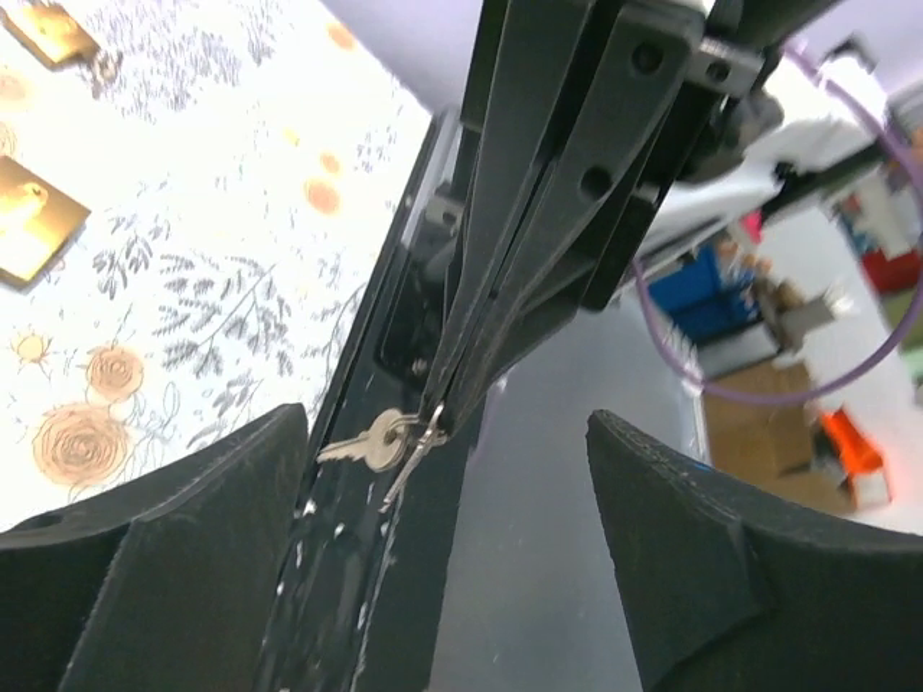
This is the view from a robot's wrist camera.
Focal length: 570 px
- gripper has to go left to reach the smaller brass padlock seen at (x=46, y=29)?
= yes
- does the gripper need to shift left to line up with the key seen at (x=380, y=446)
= yes
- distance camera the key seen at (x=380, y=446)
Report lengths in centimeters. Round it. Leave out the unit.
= 18
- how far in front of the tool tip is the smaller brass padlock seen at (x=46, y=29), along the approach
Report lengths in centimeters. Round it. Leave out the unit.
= 27
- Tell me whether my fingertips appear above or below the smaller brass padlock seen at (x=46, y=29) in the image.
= below
